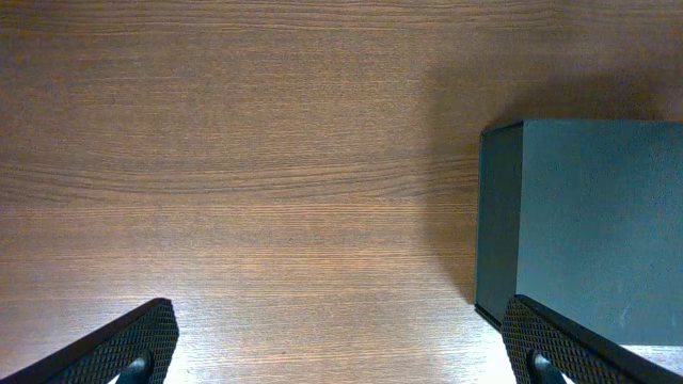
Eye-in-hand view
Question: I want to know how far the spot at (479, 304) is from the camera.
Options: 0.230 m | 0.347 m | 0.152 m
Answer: 0.347 m

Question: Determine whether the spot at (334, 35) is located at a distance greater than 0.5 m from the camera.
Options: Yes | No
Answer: No

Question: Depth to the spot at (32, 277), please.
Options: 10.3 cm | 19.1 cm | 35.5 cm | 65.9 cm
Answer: 35.5 cm

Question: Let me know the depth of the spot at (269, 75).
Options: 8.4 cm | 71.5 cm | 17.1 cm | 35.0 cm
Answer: 35.0 cm

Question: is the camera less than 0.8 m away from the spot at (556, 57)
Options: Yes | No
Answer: Yes

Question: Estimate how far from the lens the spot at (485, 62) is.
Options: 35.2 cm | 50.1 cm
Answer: 35.2 cm

